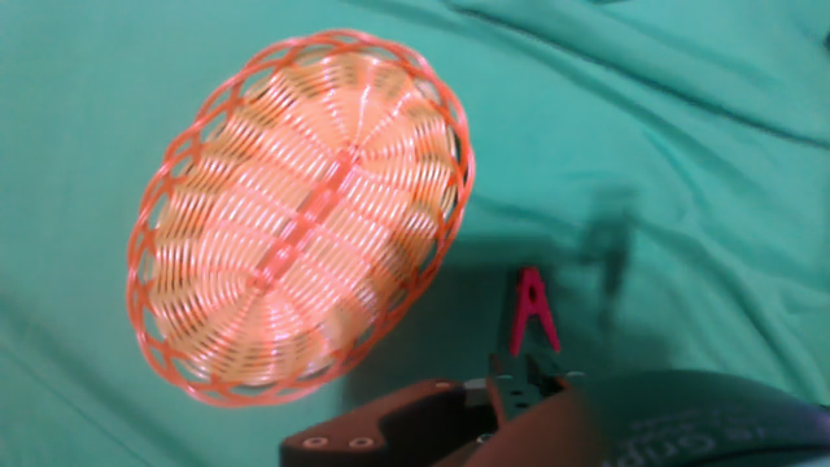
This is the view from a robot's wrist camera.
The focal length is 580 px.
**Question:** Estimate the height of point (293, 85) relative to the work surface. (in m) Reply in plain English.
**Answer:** Its height is 0.022 m.

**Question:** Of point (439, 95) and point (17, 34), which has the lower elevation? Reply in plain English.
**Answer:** It's point (17, 34).

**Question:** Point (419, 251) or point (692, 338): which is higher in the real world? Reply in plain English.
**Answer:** Point (419, 251) is higher.

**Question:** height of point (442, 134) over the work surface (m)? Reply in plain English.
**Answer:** Its height is 0.026 m.

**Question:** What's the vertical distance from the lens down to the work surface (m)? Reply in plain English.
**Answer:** The camera is at 0.345 m.

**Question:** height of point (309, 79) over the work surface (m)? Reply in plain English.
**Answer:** Its height is 0.021 m.

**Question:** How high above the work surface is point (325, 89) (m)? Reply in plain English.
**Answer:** It's 0.016 m up.

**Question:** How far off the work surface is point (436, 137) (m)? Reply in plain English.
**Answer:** It's 0.024 m up.

